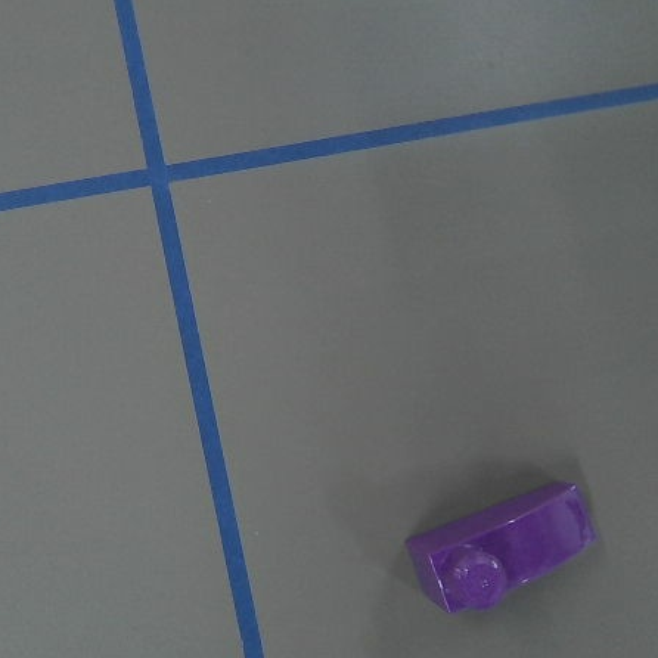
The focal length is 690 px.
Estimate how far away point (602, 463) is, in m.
0.385
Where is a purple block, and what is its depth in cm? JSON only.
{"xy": [474, 558], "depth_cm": 32.1}
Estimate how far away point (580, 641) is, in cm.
37.4
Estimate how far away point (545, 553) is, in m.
0.344
